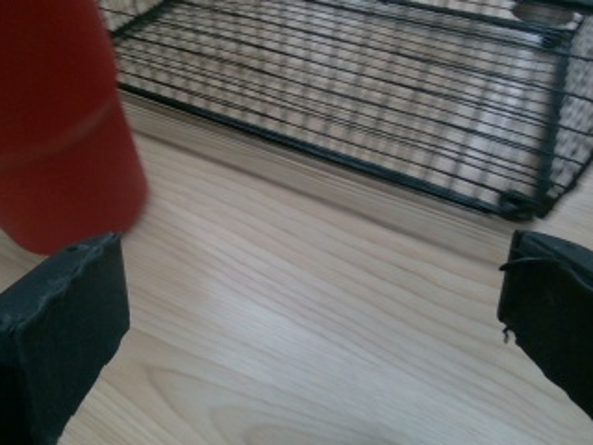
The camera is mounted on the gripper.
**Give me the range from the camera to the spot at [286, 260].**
Approx. 0.188 meters

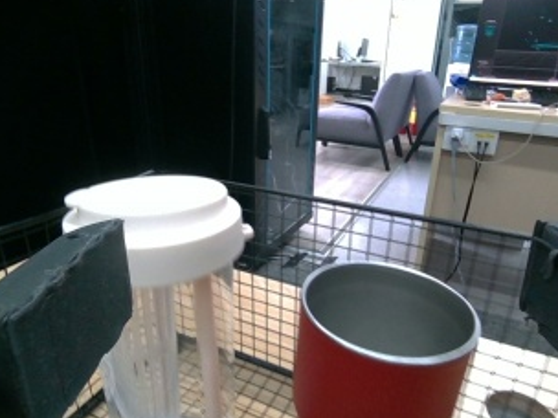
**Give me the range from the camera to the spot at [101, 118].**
Approx. 1.341 meters

